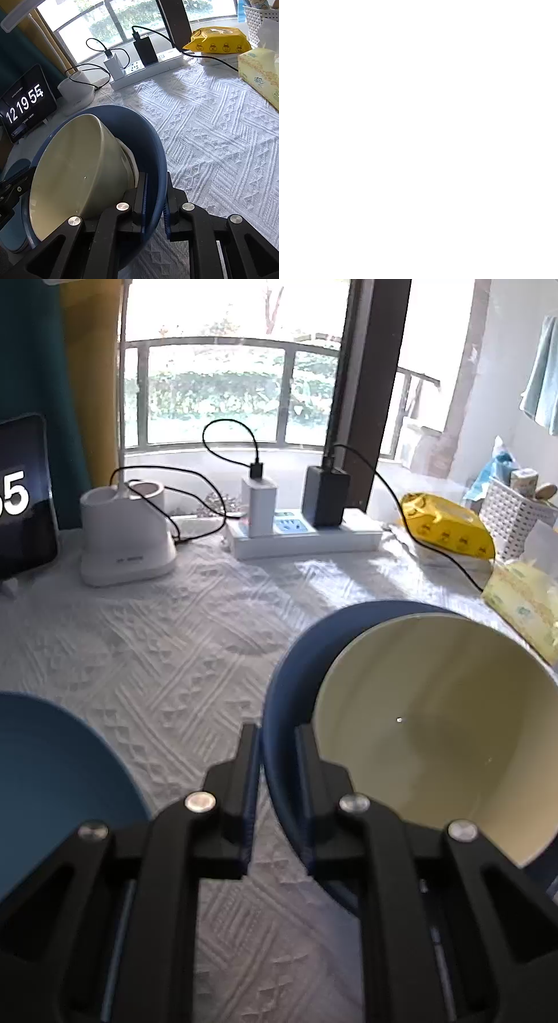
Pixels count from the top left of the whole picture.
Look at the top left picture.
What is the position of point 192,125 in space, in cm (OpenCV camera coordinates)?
(7.4, -2.0, 21.2)

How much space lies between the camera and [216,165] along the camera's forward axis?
6.34 inches

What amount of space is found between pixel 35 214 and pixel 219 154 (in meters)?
0.21

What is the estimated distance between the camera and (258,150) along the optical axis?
14.5 centimetres

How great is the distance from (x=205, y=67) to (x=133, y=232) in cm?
33.1

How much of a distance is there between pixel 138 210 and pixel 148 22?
1.99 metres

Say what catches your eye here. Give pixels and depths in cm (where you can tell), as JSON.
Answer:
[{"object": "blue bowl", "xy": [144, 132], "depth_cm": 13.1}, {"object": "cream bowl", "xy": [78, 172]}, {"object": "yellow wipes pack", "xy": [215, 41], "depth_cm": 24.6}, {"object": "white basket", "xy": [266, 14]}]

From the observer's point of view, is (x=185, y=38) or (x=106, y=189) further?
(x=185, y=38)

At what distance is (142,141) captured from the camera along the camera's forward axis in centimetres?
13.8

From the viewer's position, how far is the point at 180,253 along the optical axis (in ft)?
0.39

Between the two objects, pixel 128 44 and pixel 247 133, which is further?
pixel 128 44

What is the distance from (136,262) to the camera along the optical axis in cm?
12.8

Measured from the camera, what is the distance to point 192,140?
0.648 ft

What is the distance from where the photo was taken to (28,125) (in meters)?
0.42

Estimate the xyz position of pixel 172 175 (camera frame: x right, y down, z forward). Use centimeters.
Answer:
(3.8, 4.3, 17.8)

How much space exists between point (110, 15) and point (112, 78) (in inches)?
64.81

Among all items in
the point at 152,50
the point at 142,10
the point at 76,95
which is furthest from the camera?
the point at 142,10

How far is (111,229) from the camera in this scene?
0.06m
